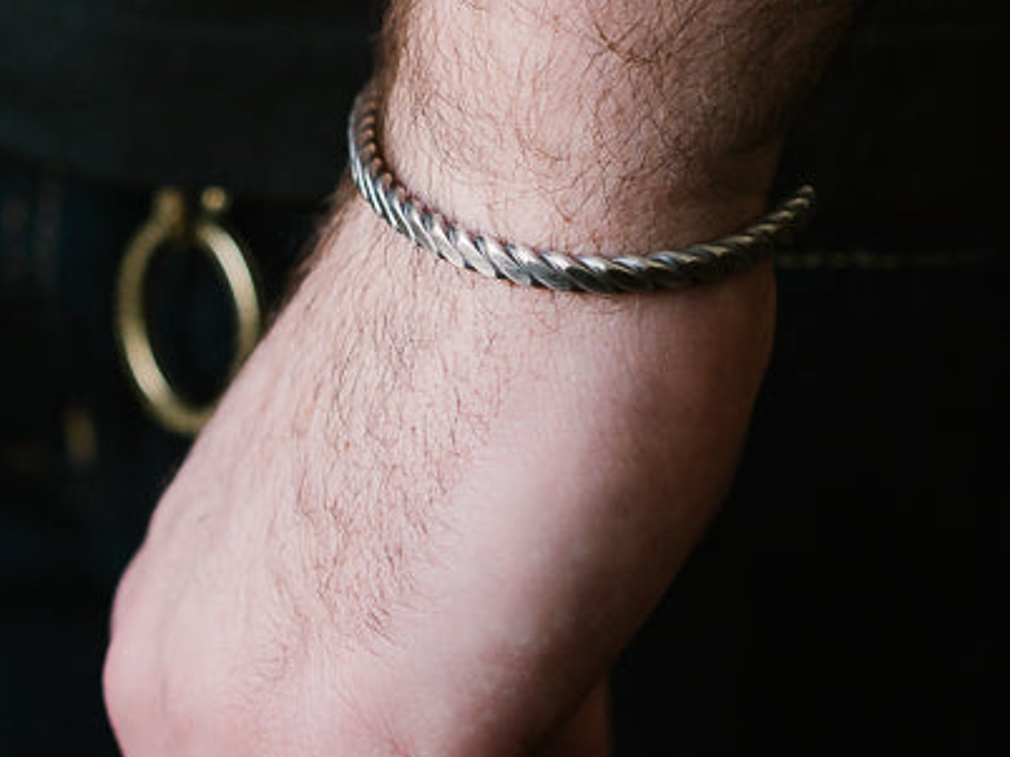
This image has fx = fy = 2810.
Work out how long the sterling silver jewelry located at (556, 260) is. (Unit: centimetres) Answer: 6.3
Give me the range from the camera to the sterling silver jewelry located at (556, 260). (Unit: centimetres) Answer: 41.7
